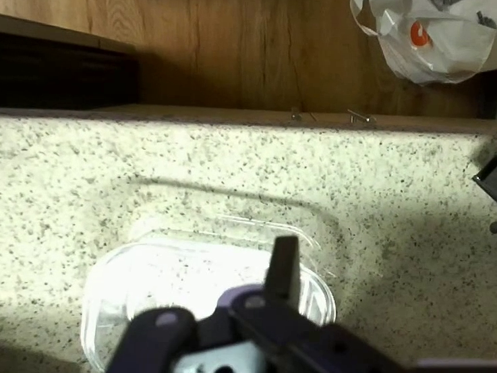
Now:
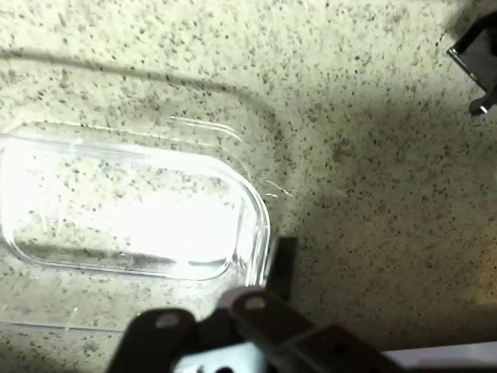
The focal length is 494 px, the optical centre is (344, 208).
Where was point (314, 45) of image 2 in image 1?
[370, 172]
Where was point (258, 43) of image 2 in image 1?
[328, 171]
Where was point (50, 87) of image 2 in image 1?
[174, 204]
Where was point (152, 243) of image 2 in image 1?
hidden
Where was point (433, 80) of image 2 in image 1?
[461, 197]
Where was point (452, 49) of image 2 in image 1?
[475, 177]
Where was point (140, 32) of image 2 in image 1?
[243, 164]
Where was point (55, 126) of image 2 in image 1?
[175, 232]
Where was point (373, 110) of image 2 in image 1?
[414, 219]
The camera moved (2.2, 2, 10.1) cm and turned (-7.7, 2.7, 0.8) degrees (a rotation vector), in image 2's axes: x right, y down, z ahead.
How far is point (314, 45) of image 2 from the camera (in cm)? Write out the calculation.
Same point in image 1: (370, 172)
Lens distortion: small
Without the rotation = (370, 172) rotated by (7.7, -2.7, -0.8) degrees = (346, 104)
Disparity in y = 104 - 45 = 59 px
Pixels from centre = 104 - 208 = -104 px
Depth = (focal length * move down - pixels from centre * move ahead) / disparity = (494 * 2 - (-104) * 10.1) / 59 = (988 - (-1050.4)) / 59 = 2038.4 / 59 = 34.5 cm
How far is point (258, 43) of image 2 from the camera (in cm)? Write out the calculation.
Same point in image 1: (328, 171)
Lens distortion: small
Without the rotation = (328, 171) rotated by (7.7, -2.7, -0.8) degrees = (303, 103)
Disparity in y = 103 - 43 = 60 px
Pixels from centre = 103 - 208 = -105 px
Depth = (focal length * move down - pixels from centre * move ahead) / disparity = (494 * 2 - (-105) * 10.1) / 60 = (988 - (-1060.5)) / 60 = 2048.5 / 60 = 34.1 cm
